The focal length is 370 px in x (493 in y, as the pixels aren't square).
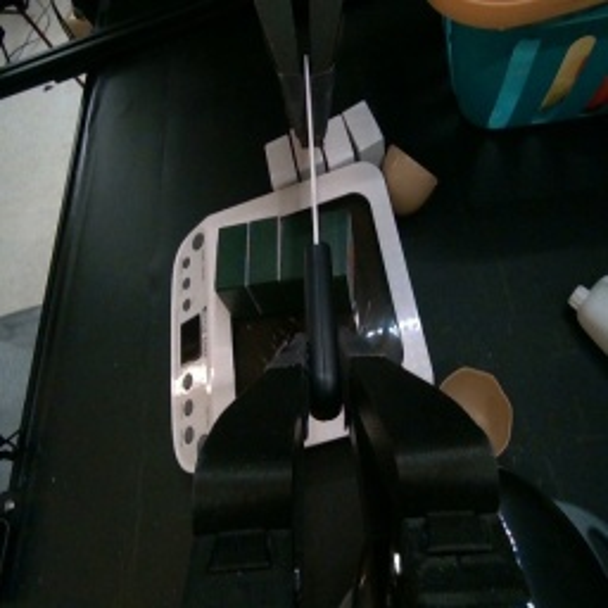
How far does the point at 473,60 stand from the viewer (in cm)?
28.2

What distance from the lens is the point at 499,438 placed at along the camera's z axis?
9.21 inches

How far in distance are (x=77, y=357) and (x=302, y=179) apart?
0.26 meters

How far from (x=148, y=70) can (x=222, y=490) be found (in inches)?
22.99

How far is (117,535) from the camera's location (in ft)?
0.95

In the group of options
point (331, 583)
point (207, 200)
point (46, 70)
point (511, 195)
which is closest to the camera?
point (331, 583)

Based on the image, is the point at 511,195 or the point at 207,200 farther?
the point at 207,200

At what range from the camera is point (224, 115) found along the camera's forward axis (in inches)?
17.51

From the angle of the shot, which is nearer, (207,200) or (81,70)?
(207,200)

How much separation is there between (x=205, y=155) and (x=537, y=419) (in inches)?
14.68

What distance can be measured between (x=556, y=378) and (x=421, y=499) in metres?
0.22

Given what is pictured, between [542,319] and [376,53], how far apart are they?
275mm

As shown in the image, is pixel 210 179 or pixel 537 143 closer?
pixel 537 143

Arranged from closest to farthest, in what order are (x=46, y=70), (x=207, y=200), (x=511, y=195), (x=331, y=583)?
(x=331, y=583) → (x=511, y=195) → (x=207, y=200) → (x=46, y=70)

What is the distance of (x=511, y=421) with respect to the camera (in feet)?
0.76

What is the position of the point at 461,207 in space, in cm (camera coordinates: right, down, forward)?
(13.1, -6.0, 30.8)

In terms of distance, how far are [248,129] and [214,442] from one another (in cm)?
38.6

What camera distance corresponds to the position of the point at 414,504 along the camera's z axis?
72mm

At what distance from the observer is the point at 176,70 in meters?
0.51

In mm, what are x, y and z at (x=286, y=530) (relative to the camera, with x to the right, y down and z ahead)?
(-4, 33, 72)

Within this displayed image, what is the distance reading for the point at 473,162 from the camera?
32.0 centimetres

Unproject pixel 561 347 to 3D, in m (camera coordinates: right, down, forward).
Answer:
(0.173, 0.022, 0.248)

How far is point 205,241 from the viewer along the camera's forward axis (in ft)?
1.14
